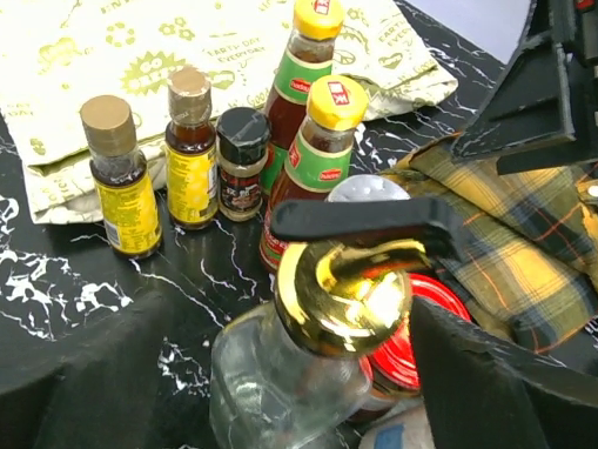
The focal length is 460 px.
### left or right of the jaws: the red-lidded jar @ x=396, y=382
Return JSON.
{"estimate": "right"}

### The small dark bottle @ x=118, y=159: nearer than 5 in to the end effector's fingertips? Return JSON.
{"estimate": false}

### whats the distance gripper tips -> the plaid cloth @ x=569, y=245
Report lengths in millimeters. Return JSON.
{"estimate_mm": 377}

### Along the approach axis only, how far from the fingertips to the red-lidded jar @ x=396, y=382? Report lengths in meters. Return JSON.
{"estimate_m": 0.023}

